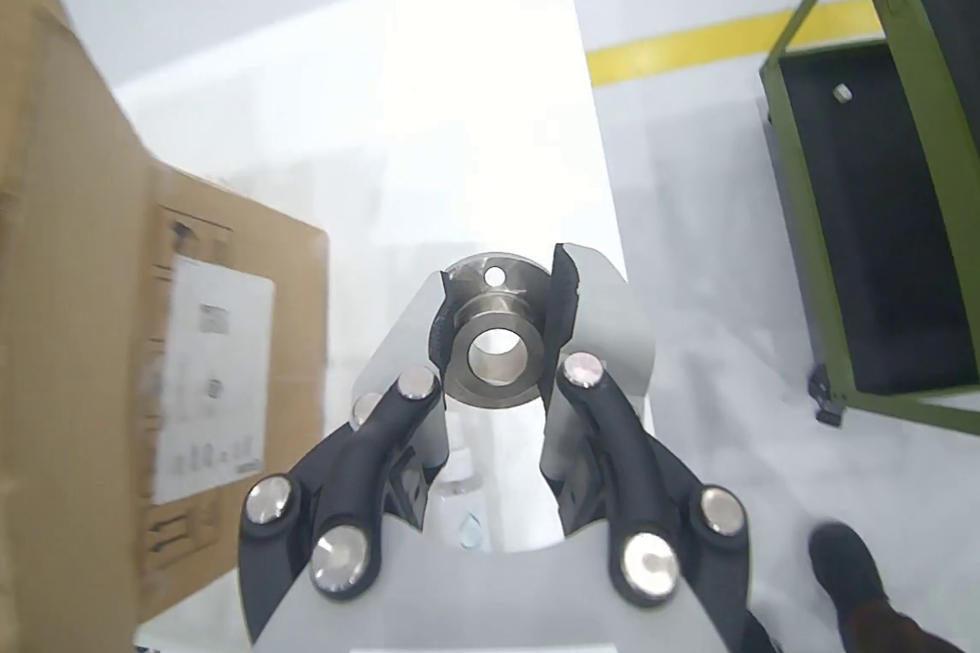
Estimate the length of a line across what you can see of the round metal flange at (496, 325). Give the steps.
True size ~ 5.0 cm
Edges: (494, 408), (499, 253)
Size in the image = sqrt((499 - 494)**2 + (408 - 253)**2) = 155 px
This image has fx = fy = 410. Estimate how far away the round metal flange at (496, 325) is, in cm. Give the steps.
Depth = focal length * true size / size in the image = 410 * 5.0 / 155 = 13.2 cm
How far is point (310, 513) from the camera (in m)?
0.071
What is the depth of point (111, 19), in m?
1.382
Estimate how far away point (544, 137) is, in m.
0.322
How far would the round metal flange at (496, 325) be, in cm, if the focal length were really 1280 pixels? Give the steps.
Depth = focal length * true size / size in the image = 1280 * 5.0 / 155 = 41.3 cm
